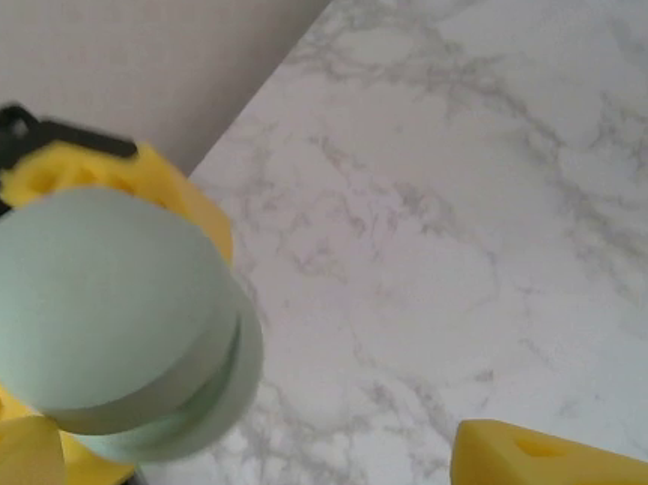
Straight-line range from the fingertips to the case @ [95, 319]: 3 centimetres.
